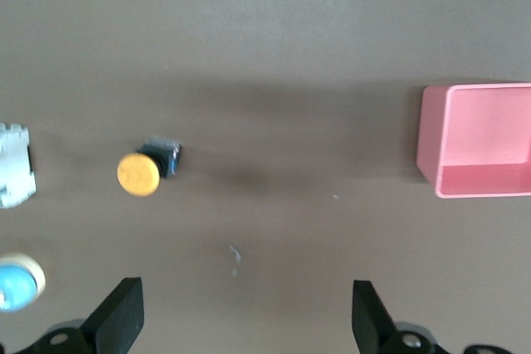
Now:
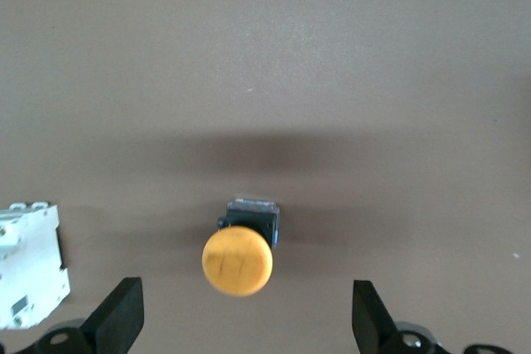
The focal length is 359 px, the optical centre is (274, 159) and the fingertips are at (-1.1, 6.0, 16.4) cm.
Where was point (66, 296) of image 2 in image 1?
[33, 193]
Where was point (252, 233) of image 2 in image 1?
[147, 159]
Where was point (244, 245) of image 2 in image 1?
[142, 165]
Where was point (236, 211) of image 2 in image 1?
[150, 147]
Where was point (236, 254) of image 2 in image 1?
[137, 170]
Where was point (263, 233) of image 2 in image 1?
[160, 162]
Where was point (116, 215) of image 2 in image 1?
[70, 141]
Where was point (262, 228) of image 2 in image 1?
[161, 159]
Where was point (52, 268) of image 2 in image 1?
[24, 170]
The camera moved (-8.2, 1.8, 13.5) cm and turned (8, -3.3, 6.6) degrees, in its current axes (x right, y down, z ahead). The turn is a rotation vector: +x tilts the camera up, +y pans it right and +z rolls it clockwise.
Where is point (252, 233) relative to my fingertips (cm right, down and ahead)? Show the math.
In image 1: (147, 159)
Lens distortion: small
With the camera's turn undone = (147, 159) rotated by (-8, 3.3, -6.6) degrees = (172, 222)
Shift in x = 172 − 252 = -80 px
Pixels from centre = 172 − 274 = -102 px
Depth = (focal length × move right − pixels from centre × move ahead) / shift = (359 × (-8.2) − (-102) × 13.5) / (-80) = (-2943.8 − (-1377)) / (-80) = -1566.8 / (-80) = 19.6 cm
Right of the camera = (x − centre x) × depth / focal length = (252 − 274) × 19.6 / 359 = -1.2 cm
Down from the camera = (y − centre y) × depth / focal length = (233 − 159) × 19.6 / 359 = 4.0 cm
Offset = (right, down, depth) − fingertips = (-1.2, 4.0, 19.6) − (-1.1, 6.0, 16.4) = (-0.1, -2.0, 3.2) cm
Between the fingers? no
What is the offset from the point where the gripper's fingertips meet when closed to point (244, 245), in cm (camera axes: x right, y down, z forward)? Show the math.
In image 1: (142, 165)
Lens distortion: small
With the camera's turn undone = (142, 165) rotated by (-8, 3.3, -6.6) degrees = (168, 229)
Shift in x = 168 − 244 = -76 px
Pixels from centre = 168 − 274 = -106 px
Depth = (focal length × move right − pixels from centre × move ahead) / shift = (359 × (-8.2) − (-106) × 13.5) / (-76) = (-2943.8 − (-1431)) / (-76) = -1512.8 / (-76) = 19.9 cm
Right of the camera = (x − centre x) × depth / focal length = (244 − 274) × 19.9 / 359 = -1.7 cm
Down from the camera = (y − centre y) × depth / focal length = (245 − 159) × 19.9 / 359 = 4.8 cm
Offset = (right, down, depth) − fingertips = (-1.7, 4.8, 19.9) − (-1.1, 6.0, 16.4) = (-0.6, -1.2, 3.5) cm
Between the fingers? no
